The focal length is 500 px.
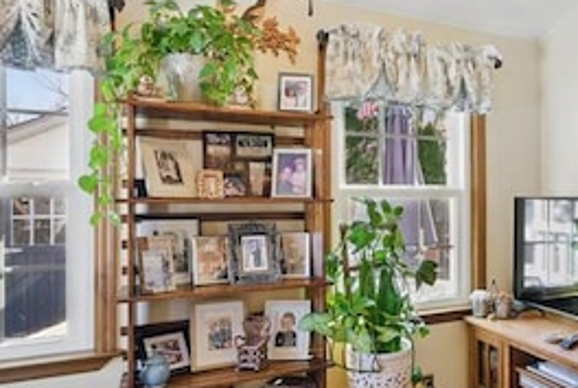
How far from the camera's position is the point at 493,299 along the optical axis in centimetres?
245

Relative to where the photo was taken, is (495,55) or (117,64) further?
(495,55)

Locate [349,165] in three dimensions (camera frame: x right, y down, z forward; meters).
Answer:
(0.34, -0.15, 2.54)

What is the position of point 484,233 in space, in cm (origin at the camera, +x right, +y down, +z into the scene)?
(109, 22, 256)

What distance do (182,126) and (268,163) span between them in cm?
36

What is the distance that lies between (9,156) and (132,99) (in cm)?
60

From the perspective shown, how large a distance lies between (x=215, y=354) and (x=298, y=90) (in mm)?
1154

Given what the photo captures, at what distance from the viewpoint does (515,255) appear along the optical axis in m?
2.47

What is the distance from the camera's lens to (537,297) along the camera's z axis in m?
2.27

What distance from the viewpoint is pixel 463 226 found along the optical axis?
261 centimetres

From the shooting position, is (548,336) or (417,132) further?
(417,132)

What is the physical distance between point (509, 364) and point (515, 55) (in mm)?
1709

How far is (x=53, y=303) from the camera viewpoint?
2291 mm

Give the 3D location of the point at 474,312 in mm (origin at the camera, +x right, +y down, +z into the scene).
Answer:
(999, 636, 2488)

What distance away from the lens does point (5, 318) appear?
2.27 meters

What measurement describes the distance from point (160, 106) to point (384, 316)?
1180 mm

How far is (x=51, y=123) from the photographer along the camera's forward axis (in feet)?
7.56

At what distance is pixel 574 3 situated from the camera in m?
2.32

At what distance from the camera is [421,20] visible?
98.6 inches

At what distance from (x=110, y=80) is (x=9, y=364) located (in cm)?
111

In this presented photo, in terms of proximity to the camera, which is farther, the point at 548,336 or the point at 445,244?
the point at 445,244
